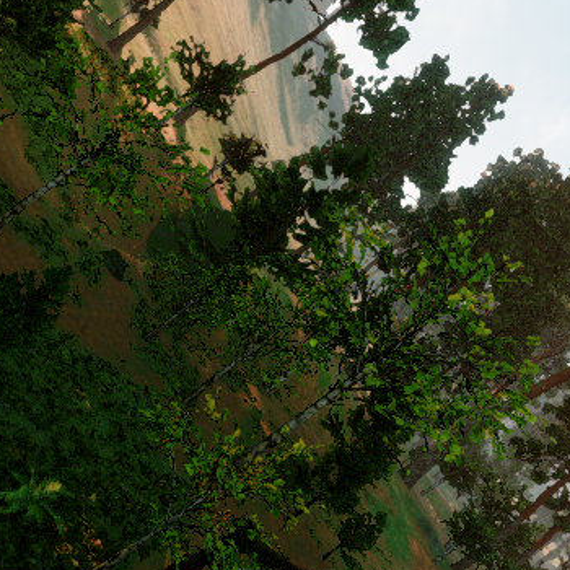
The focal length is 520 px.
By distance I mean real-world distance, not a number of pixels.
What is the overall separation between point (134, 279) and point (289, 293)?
71.0ft

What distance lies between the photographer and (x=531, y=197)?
4716 centimetres

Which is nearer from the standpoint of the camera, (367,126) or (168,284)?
(168,284)

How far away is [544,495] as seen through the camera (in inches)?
1709

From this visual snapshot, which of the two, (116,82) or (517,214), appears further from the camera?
(517,214)

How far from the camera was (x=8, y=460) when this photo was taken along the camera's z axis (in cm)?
1147

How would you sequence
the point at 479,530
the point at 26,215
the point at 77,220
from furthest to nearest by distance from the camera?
the point at 479,530, the point at 77,220, the point at 26,215

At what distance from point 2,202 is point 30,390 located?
838 centimetres

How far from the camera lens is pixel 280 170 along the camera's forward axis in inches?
1102

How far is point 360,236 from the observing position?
62586 mm

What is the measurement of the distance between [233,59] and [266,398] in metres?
54.3

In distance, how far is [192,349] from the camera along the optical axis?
1097 inches

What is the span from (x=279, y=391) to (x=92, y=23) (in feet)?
93.5

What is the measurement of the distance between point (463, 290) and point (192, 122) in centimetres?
3964

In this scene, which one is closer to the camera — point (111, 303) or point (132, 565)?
point (132, 565)

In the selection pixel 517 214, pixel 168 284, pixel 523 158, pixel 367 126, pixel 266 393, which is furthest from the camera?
pixel 523 158

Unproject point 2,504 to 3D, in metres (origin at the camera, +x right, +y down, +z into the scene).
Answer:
(-5.42, 4.24, 10.38)

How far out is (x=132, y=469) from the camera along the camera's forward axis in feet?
52.3

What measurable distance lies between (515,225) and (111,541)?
177ft

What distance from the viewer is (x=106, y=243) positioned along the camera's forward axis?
91.7 feet

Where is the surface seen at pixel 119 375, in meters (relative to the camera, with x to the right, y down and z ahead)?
(-6.00, 3.33, 19.53)

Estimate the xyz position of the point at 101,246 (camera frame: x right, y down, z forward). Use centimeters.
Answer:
(-915, -192, 2700)

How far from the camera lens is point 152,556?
13918mm
